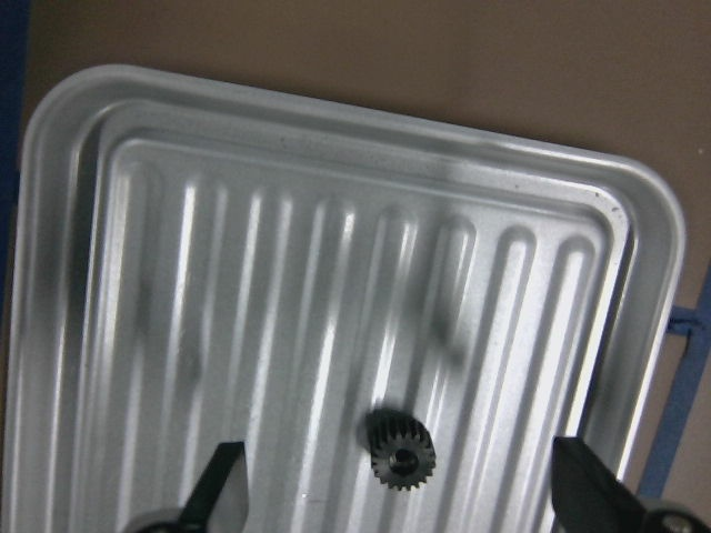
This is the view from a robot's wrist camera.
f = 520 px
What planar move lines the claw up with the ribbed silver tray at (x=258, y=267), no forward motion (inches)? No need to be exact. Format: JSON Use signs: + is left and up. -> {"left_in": 2, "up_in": 2}
